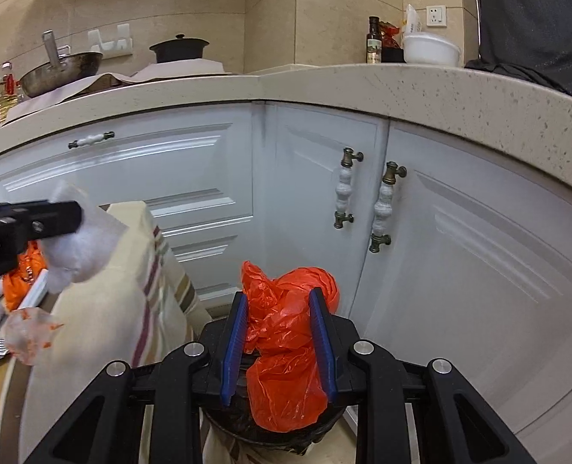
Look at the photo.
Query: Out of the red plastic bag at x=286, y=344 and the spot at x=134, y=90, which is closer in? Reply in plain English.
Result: Looks like the red plastic bag at x=286, y=344.
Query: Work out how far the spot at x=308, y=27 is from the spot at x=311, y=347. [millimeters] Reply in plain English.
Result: Estimated: 788 mm.
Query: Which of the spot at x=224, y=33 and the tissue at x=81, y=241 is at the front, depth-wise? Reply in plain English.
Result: That would be the tissue at x=81, y=241.
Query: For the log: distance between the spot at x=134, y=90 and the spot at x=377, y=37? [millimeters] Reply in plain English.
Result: I'd say 655 mm.
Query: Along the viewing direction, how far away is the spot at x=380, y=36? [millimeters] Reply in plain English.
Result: It's roughly 572 mm from the lens.
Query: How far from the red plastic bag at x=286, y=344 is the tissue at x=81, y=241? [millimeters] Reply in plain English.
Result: Best guess: 114 mm.
